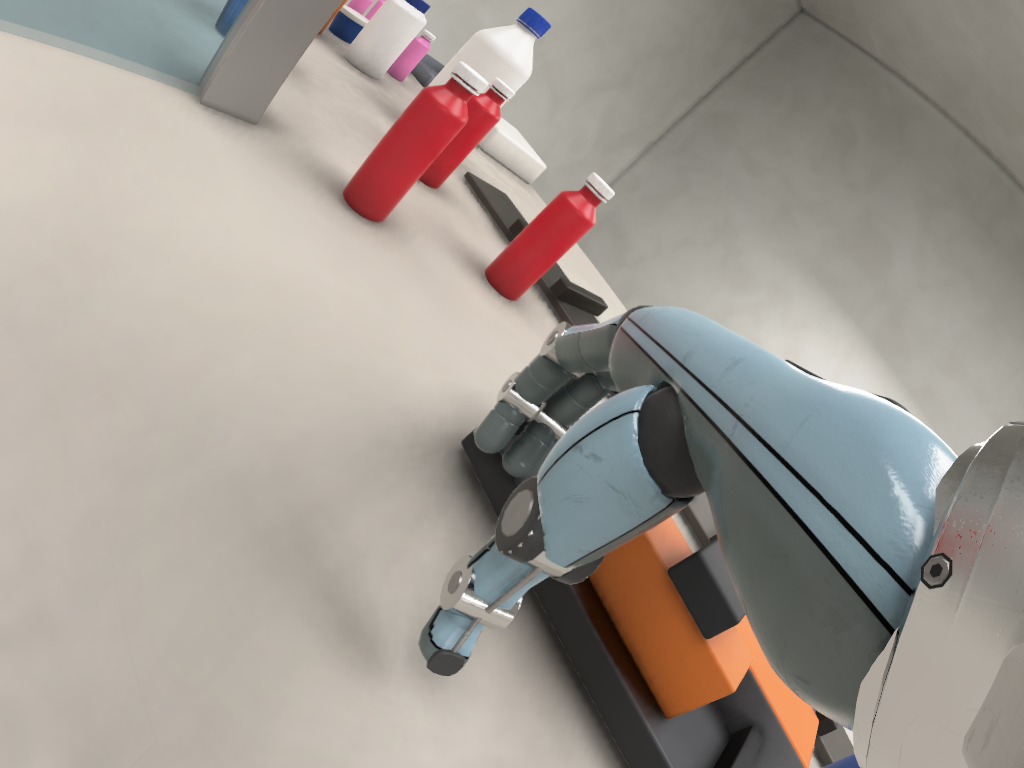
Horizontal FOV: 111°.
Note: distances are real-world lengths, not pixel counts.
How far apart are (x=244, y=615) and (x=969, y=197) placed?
378.8 centimetres

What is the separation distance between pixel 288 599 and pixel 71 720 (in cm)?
8.1

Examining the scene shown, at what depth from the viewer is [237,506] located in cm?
15.7

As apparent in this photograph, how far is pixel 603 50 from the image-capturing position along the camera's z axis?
2755 millimetres

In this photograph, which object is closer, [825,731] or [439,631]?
[439,631]

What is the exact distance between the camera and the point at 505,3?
7.408 ft

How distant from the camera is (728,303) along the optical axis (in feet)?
10.581

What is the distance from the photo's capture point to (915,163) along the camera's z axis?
246.6 cm

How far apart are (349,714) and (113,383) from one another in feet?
0.439

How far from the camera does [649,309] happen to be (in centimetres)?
14.3

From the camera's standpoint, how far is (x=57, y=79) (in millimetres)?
192

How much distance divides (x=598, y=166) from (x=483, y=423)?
382.1 cm

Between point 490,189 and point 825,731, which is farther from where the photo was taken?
point 490,189

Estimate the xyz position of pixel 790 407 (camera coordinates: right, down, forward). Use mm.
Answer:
(42, 4, 72)

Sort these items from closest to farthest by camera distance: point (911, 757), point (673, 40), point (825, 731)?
1. point (911, 757)
2. point (825, 731)
3. point (673, 40)

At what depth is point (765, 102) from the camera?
3.113 metres

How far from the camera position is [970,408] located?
222.2 cm

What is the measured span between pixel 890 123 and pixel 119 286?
12.962ft

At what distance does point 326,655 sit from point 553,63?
10.673ft

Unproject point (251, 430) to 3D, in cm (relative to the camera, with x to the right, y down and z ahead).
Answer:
(-9.7, 1.7, 18.1)

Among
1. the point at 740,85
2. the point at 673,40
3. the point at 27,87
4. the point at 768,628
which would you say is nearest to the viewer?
the point at 768,628

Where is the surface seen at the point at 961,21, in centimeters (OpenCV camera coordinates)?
(227.9, -183.8, 151.4)

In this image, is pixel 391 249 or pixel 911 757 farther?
pixel 391 249
